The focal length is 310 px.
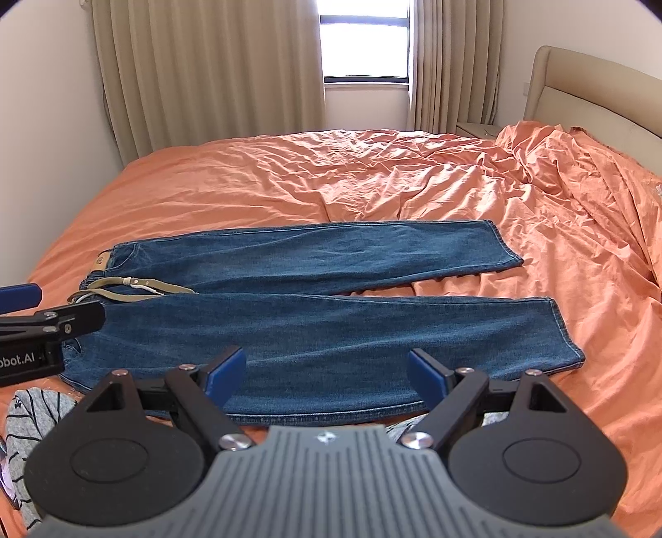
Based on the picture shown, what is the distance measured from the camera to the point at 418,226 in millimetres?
657

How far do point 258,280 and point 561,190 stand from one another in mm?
973

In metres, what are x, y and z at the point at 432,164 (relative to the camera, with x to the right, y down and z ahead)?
(0.351, -0.392, 0.963)

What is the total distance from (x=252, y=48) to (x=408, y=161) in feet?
3.592

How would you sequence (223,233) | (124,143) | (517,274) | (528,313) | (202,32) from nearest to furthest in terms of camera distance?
(528,313) < (517,274) < (223,233) < (202,32) < (124,143)

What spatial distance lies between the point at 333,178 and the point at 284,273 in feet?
1.392

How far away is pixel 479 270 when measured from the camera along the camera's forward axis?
543mm

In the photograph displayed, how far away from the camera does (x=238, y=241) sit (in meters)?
0.631

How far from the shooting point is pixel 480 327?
434mm

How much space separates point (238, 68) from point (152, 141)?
0.679 meters

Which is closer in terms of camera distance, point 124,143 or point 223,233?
point 223,233

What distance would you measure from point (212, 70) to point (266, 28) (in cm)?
37.2

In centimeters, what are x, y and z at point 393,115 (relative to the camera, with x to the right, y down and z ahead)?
(38.6, -99.3, 165.6)

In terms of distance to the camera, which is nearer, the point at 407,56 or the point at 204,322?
the point at 204,322

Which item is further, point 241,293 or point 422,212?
point 422,212

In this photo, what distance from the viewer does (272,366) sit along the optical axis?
400 mm

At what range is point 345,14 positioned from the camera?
132.2cm

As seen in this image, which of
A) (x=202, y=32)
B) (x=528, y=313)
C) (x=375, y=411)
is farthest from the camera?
(x=202, y=32)

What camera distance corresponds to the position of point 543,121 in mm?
1065

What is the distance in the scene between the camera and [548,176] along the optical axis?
2.687ft

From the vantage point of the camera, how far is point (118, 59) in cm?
111.4

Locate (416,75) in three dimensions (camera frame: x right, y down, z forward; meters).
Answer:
(0.474, -1.124, 1.382)

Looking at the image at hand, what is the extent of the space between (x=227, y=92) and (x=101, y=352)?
1.541 m
